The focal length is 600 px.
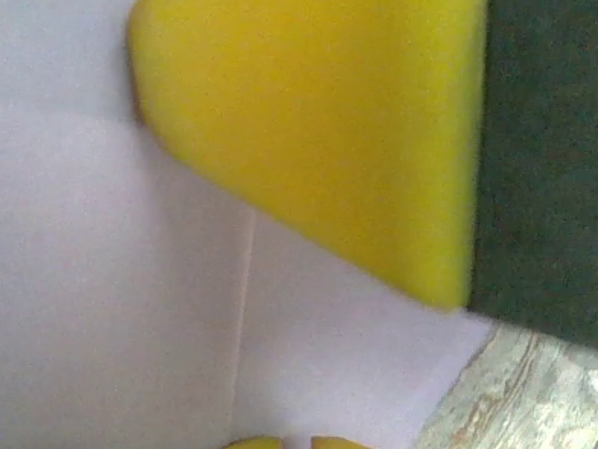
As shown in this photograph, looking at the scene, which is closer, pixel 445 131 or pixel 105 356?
pixel 445 131

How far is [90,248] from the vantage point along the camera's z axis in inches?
2.62

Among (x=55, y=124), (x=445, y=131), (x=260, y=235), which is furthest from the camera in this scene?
(x=260, y=235)

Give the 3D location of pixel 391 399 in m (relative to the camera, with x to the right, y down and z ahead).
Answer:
(0.018, 0.034, 0.115)

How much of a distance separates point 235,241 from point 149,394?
0.023 m

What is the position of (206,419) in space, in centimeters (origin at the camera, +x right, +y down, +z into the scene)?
(-1.3, 2.7, 8.3)

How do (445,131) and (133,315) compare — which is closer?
(445,131)

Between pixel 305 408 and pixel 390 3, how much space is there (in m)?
0.073

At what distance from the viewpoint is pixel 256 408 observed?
89mm

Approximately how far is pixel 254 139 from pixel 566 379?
6.38 inches

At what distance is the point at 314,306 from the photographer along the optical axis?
0.094m

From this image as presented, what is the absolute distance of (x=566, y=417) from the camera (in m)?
0.186

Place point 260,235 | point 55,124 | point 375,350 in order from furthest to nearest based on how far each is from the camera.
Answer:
point 375,350, point 260,235, point 55,124

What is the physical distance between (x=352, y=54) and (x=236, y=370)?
5.5 cm

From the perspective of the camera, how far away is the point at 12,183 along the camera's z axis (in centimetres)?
6.0

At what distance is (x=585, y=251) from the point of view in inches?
1.74

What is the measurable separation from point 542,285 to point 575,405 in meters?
0.169

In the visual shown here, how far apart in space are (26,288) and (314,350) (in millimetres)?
48

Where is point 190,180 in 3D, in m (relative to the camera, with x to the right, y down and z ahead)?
(-0.013, -0.005, 0.074)

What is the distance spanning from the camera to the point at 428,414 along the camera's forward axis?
0.125m

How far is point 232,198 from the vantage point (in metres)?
0.079

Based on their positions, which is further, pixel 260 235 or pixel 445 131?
pixel 260 235

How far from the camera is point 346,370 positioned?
103mm
